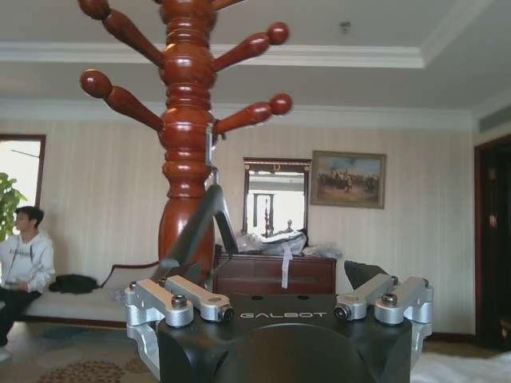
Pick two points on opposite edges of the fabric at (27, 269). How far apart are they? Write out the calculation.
True span ~ 43.0 cm
Edges: (26, 243), (28, 291)
Span in pixels = sqrt((28 - 26)**2 + (291 - 243)**2) = 48 px
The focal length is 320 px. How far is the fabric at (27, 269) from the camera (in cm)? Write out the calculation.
Depth = focal length * true span / span in pixels = 320 * 43.0 / 48 = 286.7 cm
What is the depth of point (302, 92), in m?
3.183
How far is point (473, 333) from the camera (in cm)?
332.0
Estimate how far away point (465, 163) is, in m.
3.479
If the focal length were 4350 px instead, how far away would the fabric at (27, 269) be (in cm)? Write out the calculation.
Depth = focal length * true span / span in pixels = 4350 * 43.0 / 48 = 3896.9 cm
